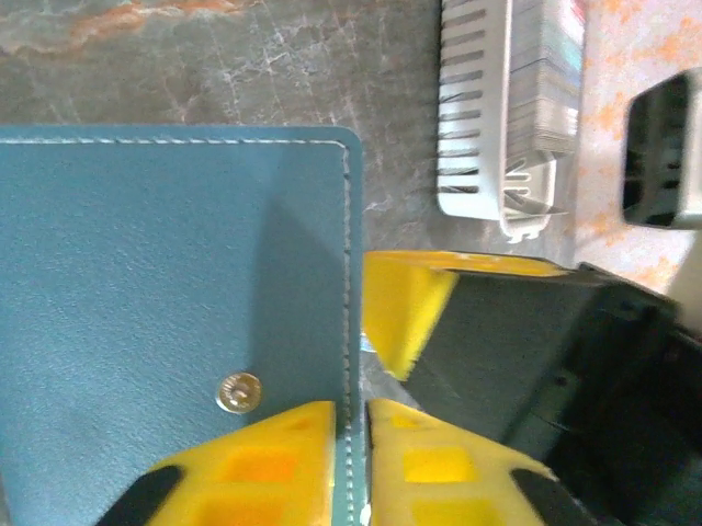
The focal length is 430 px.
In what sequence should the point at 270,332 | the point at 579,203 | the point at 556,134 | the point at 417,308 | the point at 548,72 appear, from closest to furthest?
the point at 270,332 < the point at 417,308 < the point at 548,72 < the point at 556,134 < the point at 579,203

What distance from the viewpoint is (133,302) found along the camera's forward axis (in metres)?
0.08

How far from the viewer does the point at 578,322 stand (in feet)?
0.35

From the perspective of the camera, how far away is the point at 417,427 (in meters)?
0.08

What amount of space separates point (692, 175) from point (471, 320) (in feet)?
0.23

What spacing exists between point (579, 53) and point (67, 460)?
12.11 inches

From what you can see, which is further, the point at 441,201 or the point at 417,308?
the point at 441,201

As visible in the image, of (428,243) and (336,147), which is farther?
(428,243)

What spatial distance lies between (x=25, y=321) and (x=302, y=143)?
6.5 cm

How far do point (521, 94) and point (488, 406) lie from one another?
0.16m

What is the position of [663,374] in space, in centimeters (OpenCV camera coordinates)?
(7.7, 2.7, 10.4)

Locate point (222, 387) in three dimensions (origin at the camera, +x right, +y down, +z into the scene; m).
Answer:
(-0.025, 0.025, 0.086)

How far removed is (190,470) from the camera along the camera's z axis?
0.210 feet

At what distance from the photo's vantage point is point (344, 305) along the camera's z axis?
89 mm

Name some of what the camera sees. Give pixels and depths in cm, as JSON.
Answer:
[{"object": "brass snap", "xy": [238, 390], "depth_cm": 8.7}]

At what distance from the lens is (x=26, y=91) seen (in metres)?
0.09

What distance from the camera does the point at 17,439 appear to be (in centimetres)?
9.1

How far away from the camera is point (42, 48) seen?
0.312ft
